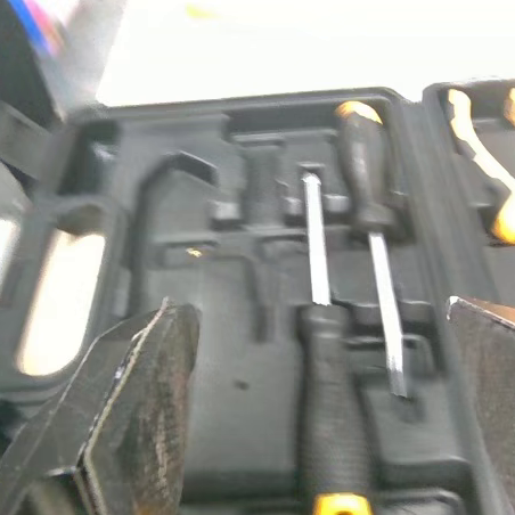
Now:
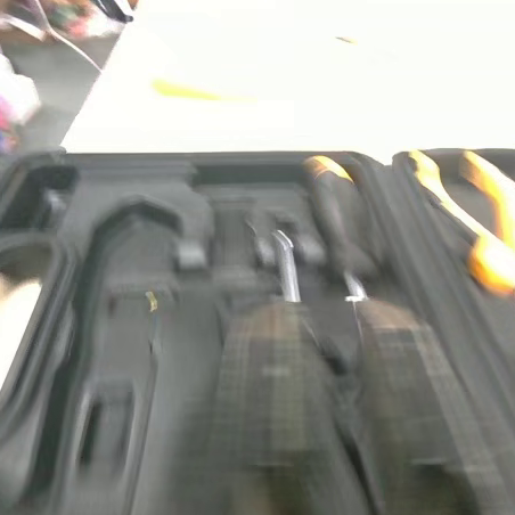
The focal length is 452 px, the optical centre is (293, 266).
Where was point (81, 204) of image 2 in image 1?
[125, 161]
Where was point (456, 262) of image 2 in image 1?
[473, 216]
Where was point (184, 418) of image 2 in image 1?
[223, 364]
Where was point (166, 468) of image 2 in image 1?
[211, 404]
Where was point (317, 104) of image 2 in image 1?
[353, 17]
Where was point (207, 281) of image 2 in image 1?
[242, 234]
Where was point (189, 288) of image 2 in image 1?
[226, 241]
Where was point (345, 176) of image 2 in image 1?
[374, 117]
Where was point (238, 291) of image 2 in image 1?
[269, 243]
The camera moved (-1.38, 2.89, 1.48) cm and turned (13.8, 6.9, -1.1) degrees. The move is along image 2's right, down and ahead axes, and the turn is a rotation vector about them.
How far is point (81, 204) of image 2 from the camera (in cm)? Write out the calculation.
Same point in image 1: (125, 161)
Lens distortion: small
With the camera's turn undone = (125, 161) rotated by (-13.8, -6.9, 1.1) degrees = (67, 265)
Parallax in y = 265 − 204 = 61 px
Pixels from centre = 265 − 266 = -1 px
Depth = (focal length × move down − pixels from centre × move ahead) / parallax = (452 × 2.89 − (-1) × 1.48) / 61 = (1306.28 − (-1.48)) / 61 = 1307.76 / 61 = 21.4 cm
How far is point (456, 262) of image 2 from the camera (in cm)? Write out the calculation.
Same point in image 1: (473, 216)
Lens distortion: small
With the camera's turn undone = (473, 216) rotated by (-13.8, -6.9, 1.1) degrees = (413, 328)
Parallax in y = 328 − 262 = 66 px
Pixels from centre = 328 − 266 = 62 px
Depth = (focal length × move down − pixels from centre × move ahead) / parallax = (452 × 2.89 − 62 × 1.48) / 66 = (1306.28 − 91.76) / 66 = 1214.52 / 66 = 18.4 cm
